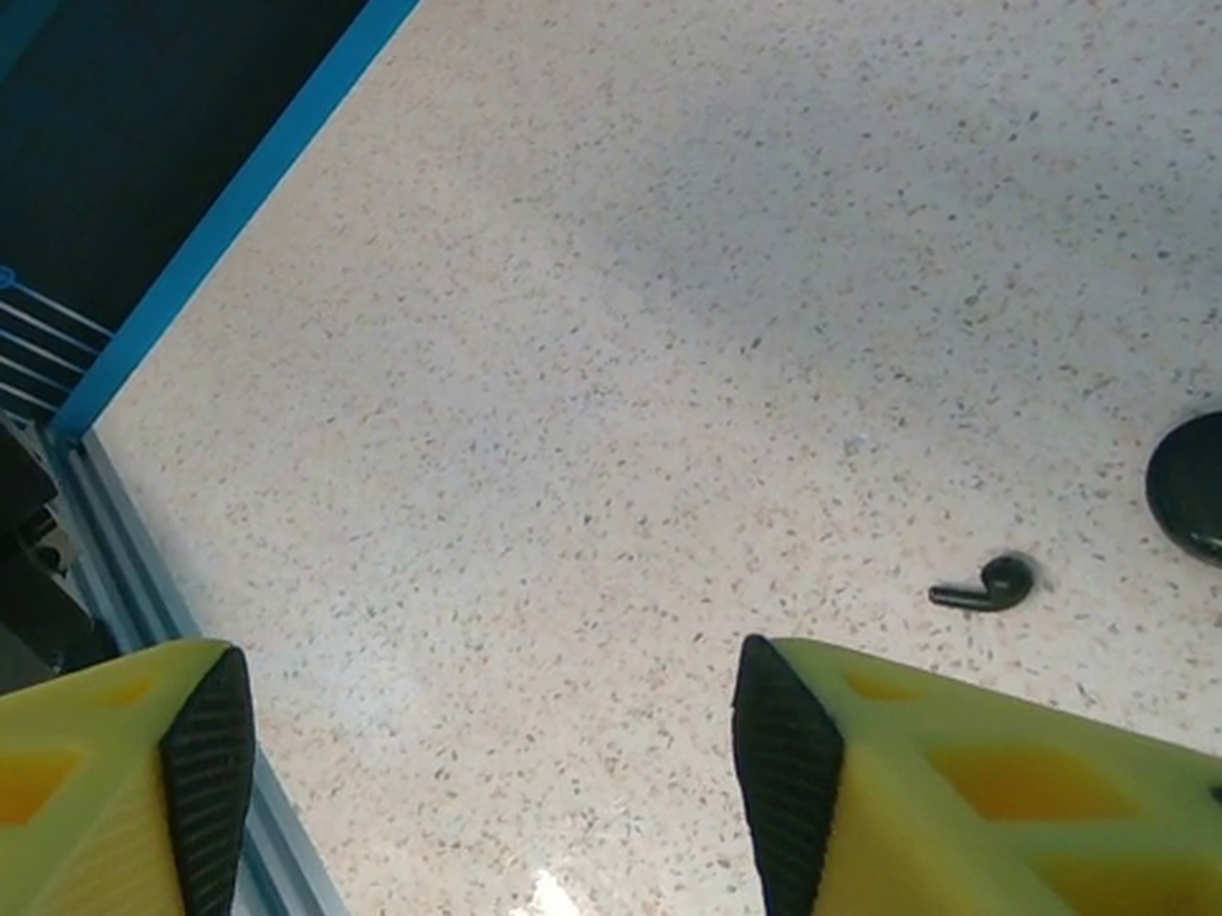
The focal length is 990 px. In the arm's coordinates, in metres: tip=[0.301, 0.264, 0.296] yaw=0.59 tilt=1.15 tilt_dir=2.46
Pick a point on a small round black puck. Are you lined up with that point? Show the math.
Small round black puck: at (1220, 487)
Going straight down, the gripper lands at: (1034, 889)
Gap right in the image: about 0.084 m
Gap up in the image: about 0.098 m
Image right, in the arm's axes = (cos(yaw), sin(yaw)) = (cos(0.59), sin(0.59)) = (0.831, 0.556)
Image up, in the arm's axes = (-sin(yaw), cos(yaw)) = (-0.556, 0.831)
Move = gap right * image right + gap up * image up = 0.084 * (0.831, 0.556) + 0.098 * (-0.556, 0.831) = (0.015, 0.128) m
Goal = tip + move = (0.301, 0.264) + (0.015, 0.128) = (0.316, 0.392) m
Length of the move = sqrt(0.015^2 + 0.128^2) = 0.129 m
Lined up (within 0.02 m)? 0.129 >= 0.02, so no
